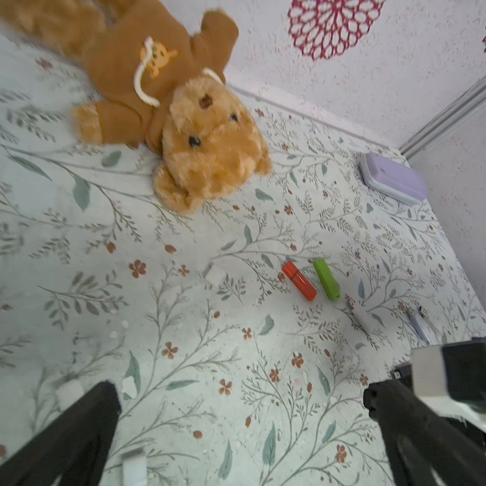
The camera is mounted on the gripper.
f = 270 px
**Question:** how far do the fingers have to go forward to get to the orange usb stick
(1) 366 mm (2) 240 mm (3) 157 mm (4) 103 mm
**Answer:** (2)

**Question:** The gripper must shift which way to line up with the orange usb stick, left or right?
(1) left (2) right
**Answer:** (2)

